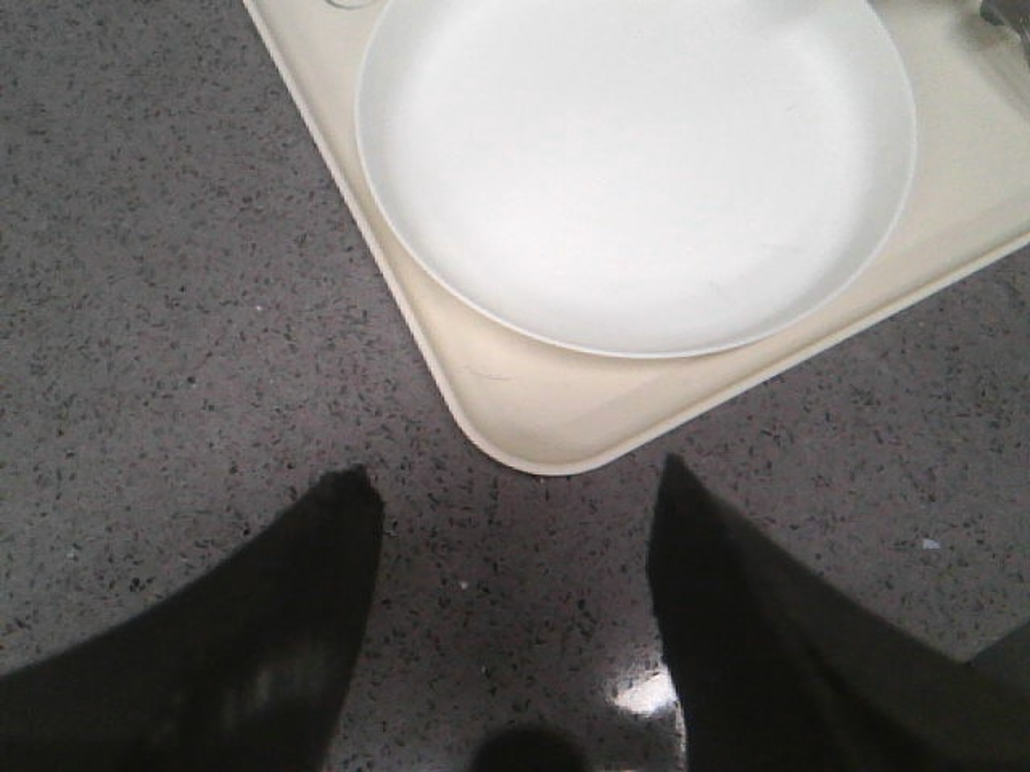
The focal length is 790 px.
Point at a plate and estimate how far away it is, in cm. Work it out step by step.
Pixel: (646, 177)
Opposite edges: (367, 178), (911, 178)
Size in the image = 911 − 367 = 544 px
Physical size ≈ 17.6 cm
Depth = focal length × physical size ÷ size in the image = 790 × 17.6 ÷ 544 = 25.6 cm
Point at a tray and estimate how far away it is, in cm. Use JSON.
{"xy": [544, 409], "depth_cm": 24.5}
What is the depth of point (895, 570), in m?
0.23
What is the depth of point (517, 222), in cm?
26.8
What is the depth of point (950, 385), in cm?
24.8
